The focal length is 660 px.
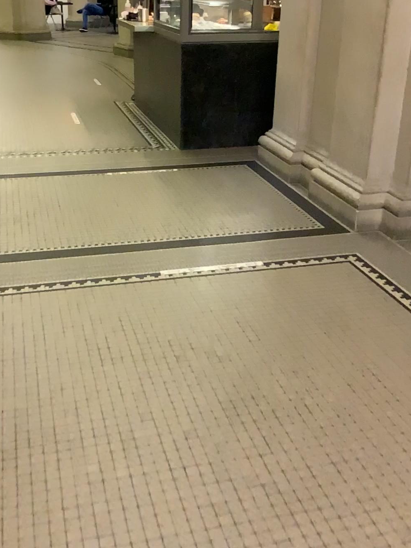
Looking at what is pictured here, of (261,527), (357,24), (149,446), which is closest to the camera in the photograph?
(261,527)

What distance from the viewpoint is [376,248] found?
397cm

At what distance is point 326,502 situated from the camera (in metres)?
2.07

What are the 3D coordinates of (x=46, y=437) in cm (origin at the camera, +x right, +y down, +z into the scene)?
(-55, 56, 228)

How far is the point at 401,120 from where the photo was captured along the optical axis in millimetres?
3997

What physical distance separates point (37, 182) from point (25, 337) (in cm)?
227

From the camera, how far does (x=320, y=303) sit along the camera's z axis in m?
3.31

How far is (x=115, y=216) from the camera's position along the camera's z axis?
430cm

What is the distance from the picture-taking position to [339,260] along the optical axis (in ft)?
12.5

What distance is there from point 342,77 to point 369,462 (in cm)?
306

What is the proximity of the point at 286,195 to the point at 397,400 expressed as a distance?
2501 millimetres

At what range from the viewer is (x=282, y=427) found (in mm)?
2385

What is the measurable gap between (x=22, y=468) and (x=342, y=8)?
3.70 meters

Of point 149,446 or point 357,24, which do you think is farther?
point 357,24

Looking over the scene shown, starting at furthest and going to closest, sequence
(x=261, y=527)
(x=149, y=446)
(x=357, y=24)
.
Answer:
(x=357, y=24), (x=149, y=446), (x=261, y=527)

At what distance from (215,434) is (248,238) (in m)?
1.87

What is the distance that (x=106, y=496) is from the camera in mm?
2038

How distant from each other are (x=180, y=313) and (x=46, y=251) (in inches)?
41.3

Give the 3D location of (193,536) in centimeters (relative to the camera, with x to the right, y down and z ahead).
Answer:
(-4, 75, 191)

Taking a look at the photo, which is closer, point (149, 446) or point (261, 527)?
point (261, 527)

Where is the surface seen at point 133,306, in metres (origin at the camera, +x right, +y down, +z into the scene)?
(-0.35, 0.16, 3.20)

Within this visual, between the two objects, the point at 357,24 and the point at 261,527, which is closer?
the point at 261,527

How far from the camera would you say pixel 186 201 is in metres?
4.64
